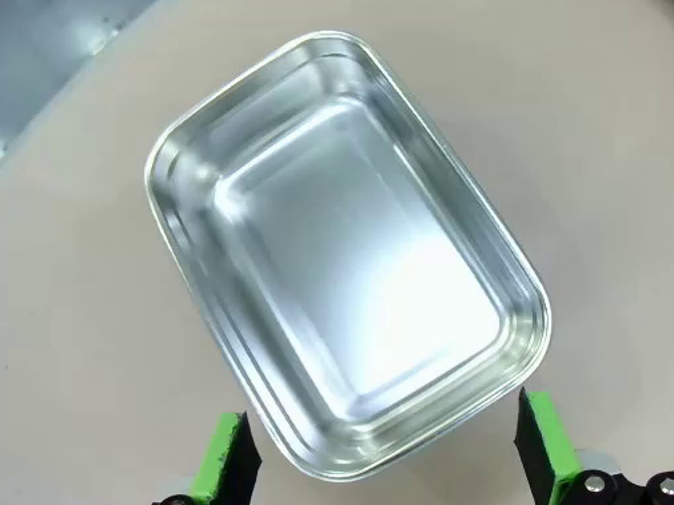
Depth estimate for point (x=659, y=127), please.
about 23.1 centimetres
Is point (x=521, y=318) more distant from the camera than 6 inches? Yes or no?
yes
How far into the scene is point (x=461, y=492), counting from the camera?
about 22.4 centimetres
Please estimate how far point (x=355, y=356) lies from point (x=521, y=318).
about 8.6 centimetres
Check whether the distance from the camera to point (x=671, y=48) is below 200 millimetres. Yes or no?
no
